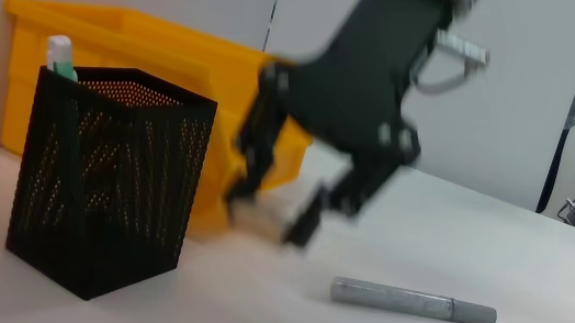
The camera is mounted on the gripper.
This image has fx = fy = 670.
Input: Actual length of the holder, please. Reply in plain English.
Output: The estimated length of the holder is 0.143 m.
Input: distance from camera to the holder? Reply in plain English.
Output: Measured from the camera, the holder is 0.349 m away.
